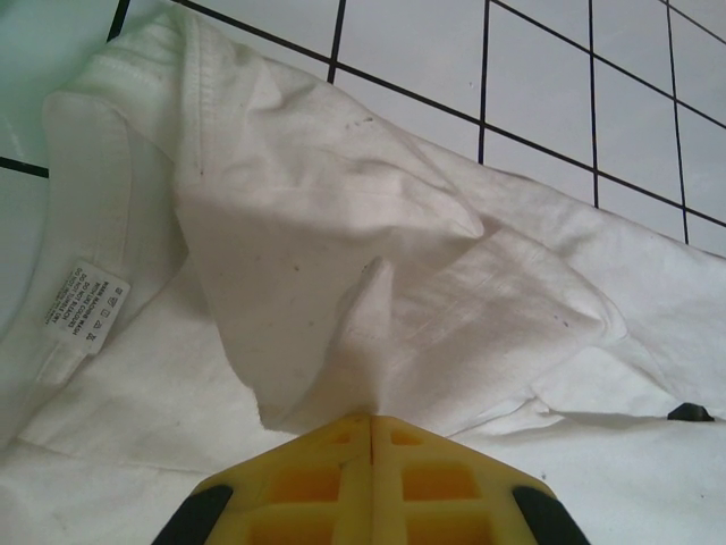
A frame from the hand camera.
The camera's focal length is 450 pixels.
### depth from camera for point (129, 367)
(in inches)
6.6 inches

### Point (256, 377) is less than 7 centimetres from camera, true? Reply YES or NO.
NO

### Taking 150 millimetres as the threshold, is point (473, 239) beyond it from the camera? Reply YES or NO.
YES

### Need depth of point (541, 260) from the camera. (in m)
0.236 metres

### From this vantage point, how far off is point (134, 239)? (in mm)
179 millimetres

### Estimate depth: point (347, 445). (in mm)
77 millimetres

